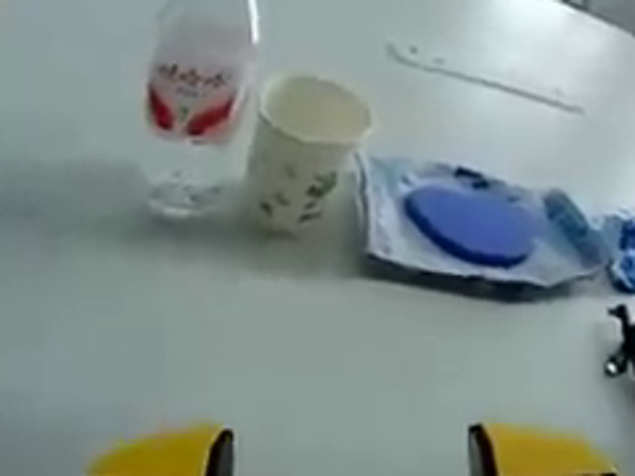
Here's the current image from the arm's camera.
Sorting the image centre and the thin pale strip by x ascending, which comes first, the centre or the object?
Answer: The centre.
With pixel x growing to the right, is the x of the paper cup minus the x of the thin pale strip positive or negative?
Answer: Negative.
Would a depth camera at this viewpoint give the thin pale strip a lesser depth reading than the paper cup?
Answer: No.
